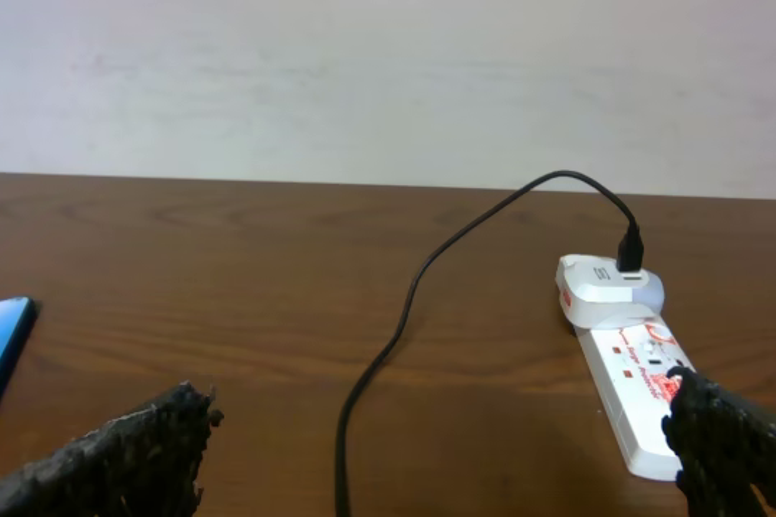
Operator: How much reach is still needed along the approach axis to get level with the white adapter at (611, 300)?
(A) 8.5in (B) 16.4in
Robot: A
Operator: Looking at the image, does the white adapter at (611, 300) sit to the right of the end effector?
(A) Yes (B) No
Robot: A
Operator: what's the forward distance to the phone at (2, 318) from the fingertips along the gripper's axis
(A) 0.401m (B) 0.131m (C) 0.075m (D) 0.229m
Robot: D
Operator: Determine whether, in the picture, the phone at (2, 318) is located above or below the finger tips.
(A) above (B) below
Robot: A
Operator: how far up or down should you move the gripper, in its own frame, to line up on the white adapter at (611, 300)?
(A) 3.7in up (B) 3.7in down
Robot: B
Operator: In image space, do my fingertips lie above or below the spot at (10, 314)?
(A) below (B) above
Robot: A
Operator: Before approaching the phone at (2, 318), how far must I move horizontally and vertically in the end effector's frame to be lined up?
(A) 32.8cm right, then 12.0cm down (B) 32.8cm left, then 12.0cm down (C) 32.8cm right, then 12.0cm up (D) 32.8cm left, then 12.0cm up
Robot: B
